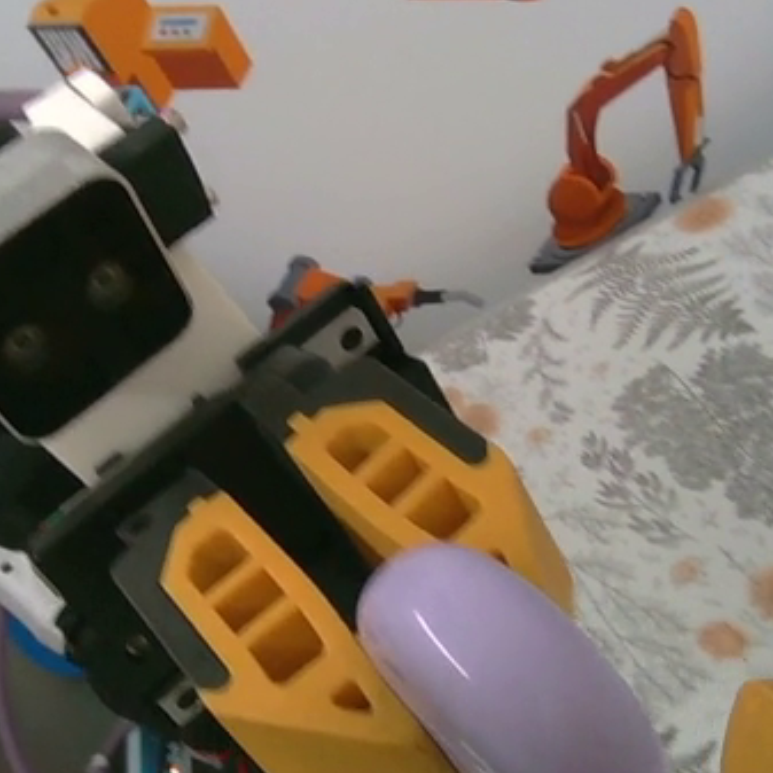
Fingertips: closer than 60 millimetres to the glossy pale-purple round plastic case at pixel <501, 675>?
Yes
